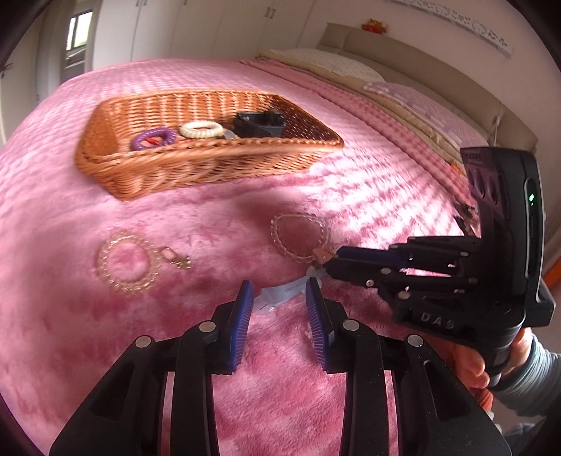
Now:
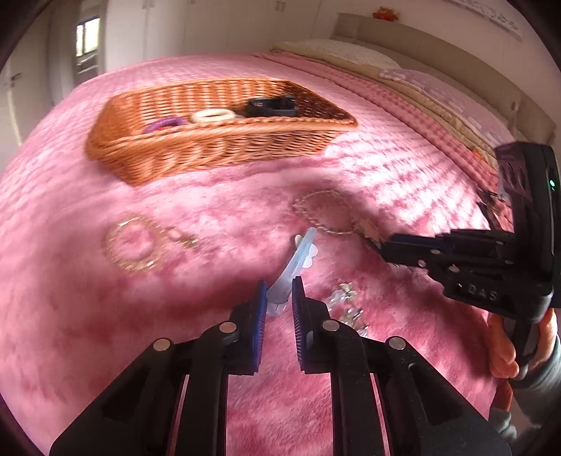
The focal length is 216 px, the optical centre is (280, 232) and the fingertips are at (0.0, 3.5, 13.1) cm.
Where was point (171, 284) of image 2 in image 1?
[168, 305]
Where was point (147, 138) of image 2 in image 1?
[141, 155]
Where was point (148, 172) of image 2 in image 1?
[138, 188]
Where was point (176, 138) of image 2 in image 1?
[170, 157]
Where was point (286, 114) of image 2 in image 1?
[275, 132]
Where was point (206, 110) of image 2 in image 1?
[194, 122]
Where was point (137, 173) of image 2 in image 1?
[127, 188]
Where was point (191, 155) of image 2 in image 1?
[182, 172]
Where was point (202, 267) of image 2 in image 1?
[198, 288]
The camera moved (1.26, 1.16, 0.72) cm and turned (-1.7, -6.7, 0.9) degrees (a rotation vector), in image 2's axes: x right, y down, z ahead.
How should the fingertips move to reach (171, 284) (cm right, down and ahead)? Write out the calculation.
Match in image 1: (168, 305)
Lens distortion: noticeable, but triangulation still works here
Without the rotation = (168, 305) rotated by (1.7, 6.7, -0.9) degrees = (200, 296)
Parallax in x = 200 - 171 = 29 px
Pixels from centre = 200 - 280 = -80 px
Depth = (focal length * move right - pixels from centre * move ahead) / parallax = (216 * 1.26 - (-80) * 0.72) / 29 = (272.16 - (-57.6)) / 29 = 329.76 / 29 = 11.4 cm
Right of the camera: about -6.4 cm
Down from the camera: about 3.1 cm
Offset = (right, down, depth) - fingertips = (-6.4, 3.1, 11.4) - (0.0, 3.5, 13.1) = (-6.4, -0.4, -1.7) cm
Between the fingers? no
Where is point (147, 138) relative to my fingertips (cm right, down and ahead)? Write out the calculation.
Match in image 1: (141, 155)
Lens distortion: too large to triangulate
Estimated depth: about 12.3 cm
Right of the camera: about -9.6 cm
Down from the camera: about -6.8 cm
Offset = (right, down, depth) - fingertips = (-9.6, -6.8, 12.3) - (0.0, 3.5, 13.1) = (-9.6, -10.3, -0.8) cm
Between the fingers? no
